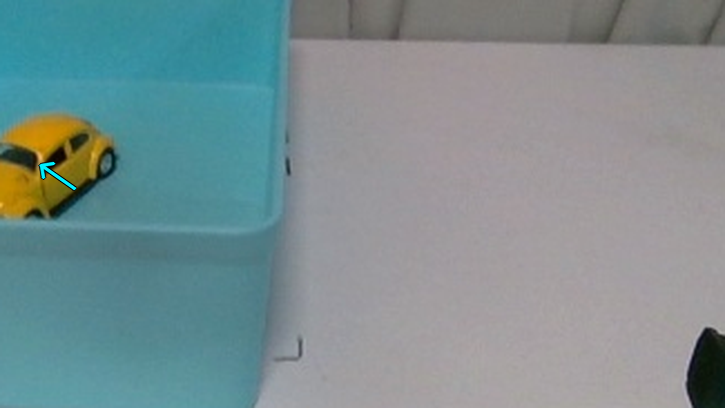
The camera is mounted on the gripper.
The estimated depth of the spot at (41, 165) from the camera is 46.6 centimeters.
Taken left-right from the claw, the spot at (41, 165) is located 11.1 centimeters left.
